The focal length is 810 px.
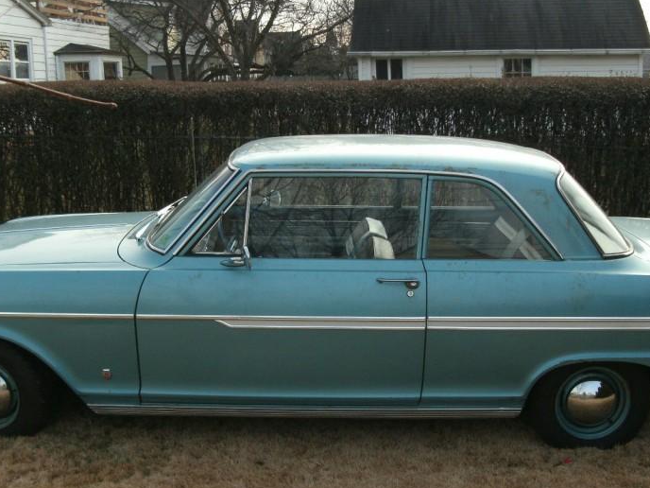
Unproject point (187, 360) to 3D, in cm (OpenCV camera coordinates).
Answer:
(-69, 58, 407)

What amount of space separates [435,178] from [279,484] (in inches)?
67.5

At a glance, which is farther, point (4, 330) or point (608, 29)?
point (608, 29)

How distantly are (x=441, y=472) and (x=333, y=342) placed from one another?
864mm

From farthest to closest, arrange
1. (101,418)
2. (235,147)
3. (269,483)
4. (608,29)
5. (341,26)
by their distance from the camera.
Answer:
(341,26) > (608,29) > (235,147) > (101,418) > (269,483)

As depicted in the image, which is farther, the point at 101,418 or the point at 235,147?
the point at 235,147

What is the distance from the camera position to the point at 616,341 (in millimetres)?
4018

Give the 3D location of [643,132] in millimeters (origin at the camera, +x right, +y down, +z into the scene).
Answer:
(3425, -1192, 8679)

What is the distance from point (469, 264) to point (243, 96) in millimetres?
5680

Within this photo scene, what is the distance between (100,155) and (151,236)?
5476 millimetres

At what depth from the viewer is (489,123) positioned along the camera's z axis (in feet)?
29.2

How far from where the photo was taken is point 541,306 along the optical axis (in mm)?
3987

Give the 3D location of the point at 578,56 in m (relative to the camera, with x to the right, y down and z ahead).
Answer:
(8.17, -6.04, 26.07)

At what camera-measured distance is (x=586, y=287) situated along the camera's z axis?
13.1 feet

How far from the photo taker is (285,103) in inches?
361

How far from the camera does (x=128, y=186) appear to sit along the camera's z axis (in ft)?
31.4

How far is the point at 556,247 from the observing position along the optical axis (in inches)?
161

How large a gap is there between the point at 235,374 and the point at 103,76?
2841 centimetres

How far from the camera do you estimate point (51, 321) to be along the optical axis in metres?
4.11

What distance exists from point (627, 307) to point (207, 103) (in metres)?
6.26

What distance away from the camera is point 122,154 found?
947cm

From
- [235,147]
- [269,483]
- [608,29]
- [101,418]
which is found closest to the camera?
[269,483]

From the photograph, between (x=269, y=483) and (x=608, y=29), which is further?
(x=608, y=29)
